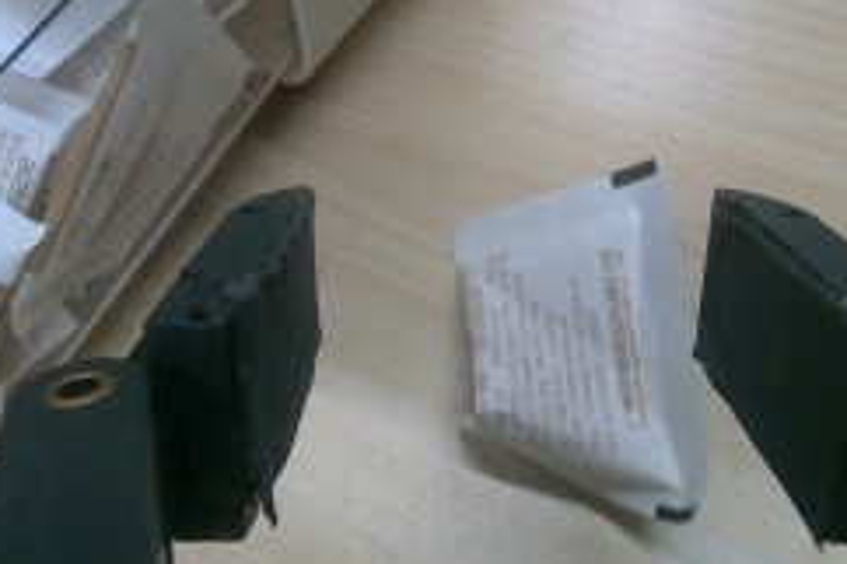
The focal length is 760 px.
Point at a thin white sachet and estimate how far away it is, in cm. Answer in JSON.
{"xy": [568, 257], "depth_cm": 15.6}
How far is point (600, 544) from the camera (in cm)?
13.6
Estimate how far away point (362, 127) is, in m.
0.196
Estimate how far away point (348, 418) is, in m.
0.149
